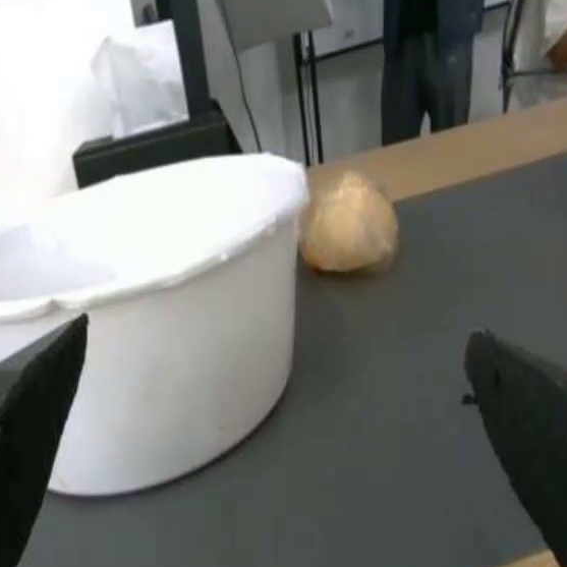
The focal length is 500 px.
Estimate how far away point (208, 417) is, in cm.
24.1
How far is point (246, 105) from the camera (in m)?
2.829
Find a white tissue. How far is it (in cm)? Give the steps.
Pixel: (136, 68)
Edge pixels: (102, 90), (180, 69)
Span in the image = √((180 - 102)² + (90 - 69)²) = 81 px
True span ≈ 10.6 cm
Depth = focal length · true span / span in the image = 500 · 10.6 / 81 = 65.4 cm
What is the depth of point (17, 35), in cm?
68.3
